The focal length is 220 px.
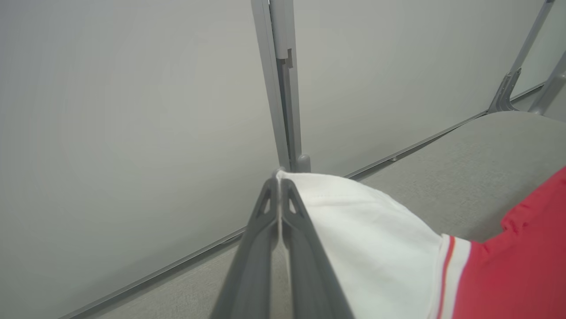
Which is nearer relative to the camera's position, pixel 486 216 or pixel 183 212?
pixel 486 216

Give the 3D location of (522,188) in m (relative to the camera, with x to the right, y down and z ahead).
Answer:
(0.340, 0.045, 0.294)

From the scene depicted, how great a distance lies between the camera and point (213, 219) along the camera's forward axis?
542 millimetres

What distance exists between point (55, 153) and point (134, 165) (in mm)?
105

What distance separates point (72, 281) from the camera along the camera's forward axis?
0.446m

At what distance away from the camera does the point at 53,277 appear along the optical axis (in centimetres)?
41.8

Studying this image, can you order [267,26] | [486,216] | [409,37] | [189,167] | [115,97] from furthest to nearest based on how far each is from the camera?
[409,37], [189,167], [267,26], [115,97], [486,216]

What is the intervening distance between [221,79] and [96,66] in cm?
16.9

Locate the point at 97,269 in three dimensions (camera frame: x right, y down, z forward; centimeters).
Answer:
(-40.5, 24.5, 45.8)

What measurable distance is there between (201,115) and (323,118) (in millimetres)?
285

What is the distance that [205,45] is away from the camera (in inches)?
12.88

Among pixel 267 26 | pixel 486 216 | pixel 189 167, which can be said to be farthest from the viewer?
pixel 189 167

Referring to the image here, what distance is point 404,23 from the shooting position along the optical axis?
0.475 m

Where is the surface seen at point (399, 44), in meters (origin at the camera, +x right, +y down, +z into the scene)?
(0.276, -0.264, 0.505)

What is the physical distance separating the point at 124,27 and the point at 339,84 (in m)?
0.399

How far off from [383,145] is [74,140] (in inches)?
30.09

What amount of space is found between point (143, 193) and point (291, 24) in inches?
16.23

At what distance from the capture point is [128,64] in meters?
0.294

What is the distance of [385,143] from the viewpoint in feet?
2.376

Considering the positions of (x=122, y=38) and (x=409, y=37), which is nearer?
(x=122, y=38)

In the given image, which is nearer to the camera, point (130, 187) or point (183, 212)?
point (130, 187)

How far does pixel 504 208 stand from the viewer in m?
0.272

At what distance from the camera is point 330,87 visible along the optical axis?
486 millimetres
